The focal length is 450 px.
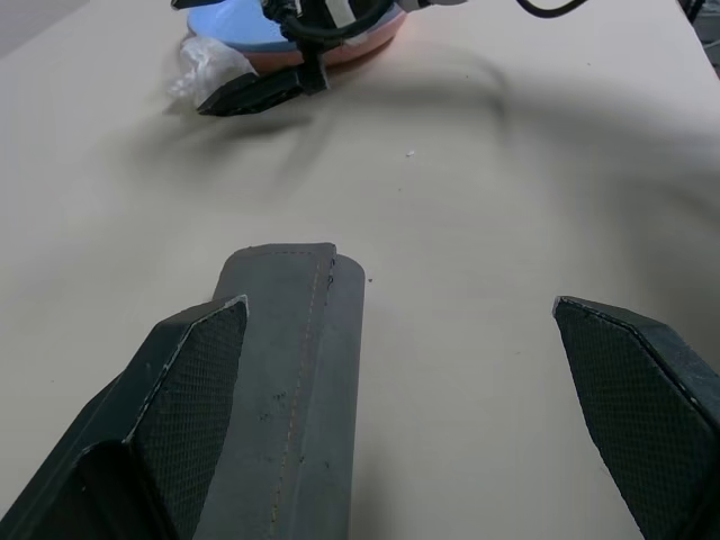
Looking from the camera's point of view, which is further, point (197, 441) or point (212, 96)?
point (212, 96)

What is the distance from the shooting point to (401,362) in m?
0.182

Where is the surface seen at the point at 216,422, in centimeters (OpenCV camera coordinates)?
(-2.6, 2.8, 8.2)

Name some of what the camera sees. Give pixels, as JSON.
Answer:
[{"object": "salmon pink plate", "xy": [348, 43]}]

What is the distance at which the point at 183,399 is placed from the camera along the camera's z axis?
0.228 ft

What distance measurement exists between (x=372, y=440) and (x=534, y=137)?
20.8 cm

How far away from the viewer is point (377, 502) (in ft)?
0.490

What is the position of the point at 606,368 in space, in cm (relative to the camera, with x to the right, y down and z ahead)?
(4.5, 1.8, 8.1)

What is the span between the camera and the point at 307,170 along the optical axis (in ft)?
0.884

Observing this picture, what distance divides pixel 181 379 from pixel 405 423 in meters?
0.113

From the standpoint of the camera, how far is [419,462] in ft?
0.514

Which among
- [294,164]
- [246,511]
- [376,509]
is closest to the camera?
[246,511]

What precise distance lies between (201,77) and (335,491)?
0.296 m

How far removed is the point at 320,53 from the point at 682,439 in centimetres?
29.5

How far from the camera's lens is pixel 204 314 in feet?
0.271

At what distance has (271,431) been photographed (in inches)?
5.39

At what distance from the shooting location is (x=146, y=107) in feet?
1.097

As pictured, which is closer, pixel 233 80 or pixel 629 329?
pixel 629 329
